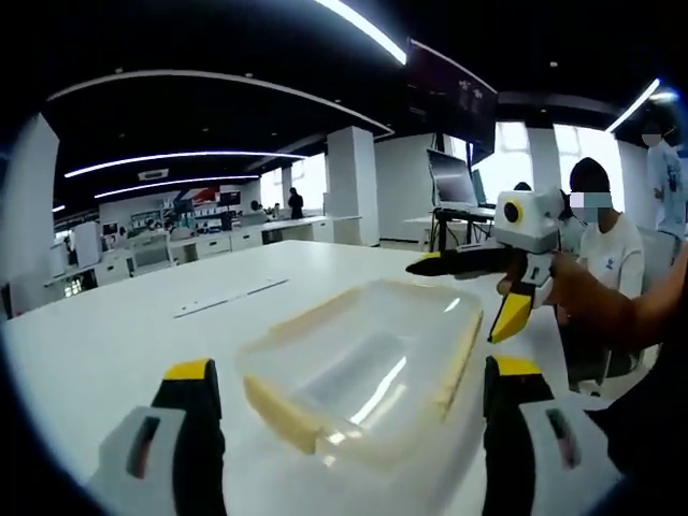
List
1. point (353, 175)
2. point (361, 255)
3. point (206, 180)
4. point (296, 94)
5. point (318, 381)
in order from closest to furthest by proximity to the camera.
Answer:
point (318, 381) < point (361, 255) < point (296, 94) < point (353, 175) < point (206, 180)

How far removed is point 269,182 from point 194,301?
582.1 cm

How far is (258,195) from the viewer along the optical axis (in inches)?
222.42

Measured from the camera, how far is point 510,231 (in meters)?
0.21

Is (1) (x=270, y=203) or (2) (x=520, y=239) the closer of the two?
(2) (x=520, y=239)

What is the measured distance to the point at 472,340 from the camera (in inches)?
5.30

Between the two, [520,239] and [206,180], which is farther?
[206,180]

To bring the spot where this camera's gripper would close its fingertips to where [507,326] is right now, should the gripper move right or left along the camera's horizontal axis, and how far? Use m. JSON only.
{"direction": "right", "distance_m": 0.118}

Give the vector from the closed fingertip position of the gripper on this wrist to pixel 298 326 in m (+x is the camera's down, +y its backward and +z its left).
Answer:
(0.010, -0.064, 0.043)

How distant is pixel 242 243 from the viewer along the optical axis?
226.0 centimetres

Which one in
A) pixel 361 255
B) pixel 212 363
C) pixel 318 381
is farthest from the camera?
pixel 361 255

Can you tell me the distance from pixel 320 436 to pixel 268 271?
60.8 centimetres

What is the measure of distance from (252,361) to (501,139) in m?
5.04

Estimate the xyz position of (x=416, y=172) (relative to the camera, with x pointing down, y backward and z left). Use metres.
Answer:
(-1.830, -4.555, -1.446)

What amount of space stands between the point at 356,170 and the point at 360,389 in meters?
4.28

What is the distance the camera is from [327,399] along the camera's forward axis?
18.2 centimetres

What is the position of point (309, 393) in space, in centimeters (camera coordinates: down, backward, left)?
(13.3, -18.9, 4.0)

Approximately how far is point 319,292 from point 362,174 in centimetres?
413.5

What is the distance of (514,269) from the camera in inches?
8.72

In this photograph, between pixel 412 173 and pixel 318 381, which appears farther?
pixel 412 173

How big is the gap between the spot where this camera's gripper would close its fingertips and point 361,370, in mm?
123

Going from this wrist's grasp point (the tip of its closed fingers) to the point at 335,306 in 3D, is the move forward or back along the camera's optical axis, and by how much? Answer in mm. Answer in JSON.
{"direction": "forward", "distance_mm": 103}

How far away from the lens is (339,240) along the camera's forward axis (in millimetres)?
4557

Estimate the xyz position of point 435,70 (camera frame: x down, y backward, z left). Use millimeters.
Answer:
(-703, -593, -324)

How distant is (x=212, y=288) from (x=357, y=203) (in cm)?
390.2

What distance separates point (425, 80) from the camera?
0.60m

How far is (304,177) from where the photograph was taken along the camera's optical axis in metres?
5.46
